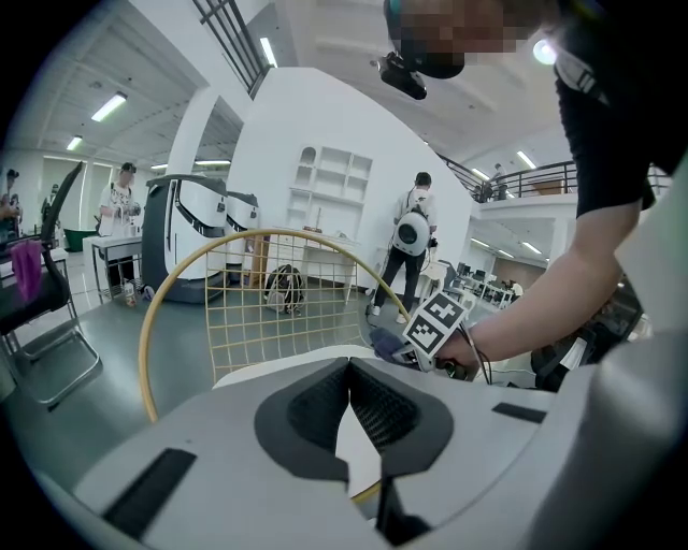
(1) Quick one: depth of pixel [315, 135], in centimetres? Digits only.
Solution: 183.0
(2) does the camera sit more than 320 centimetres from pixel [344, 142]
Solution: nope
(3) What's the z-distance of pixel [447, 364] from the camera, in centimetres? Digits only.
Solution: 24.0
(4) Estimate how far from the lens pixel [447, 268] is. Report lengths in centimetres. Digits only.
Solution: 215.1
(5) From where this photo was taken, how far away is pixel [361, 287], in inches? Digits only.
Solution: 98.0
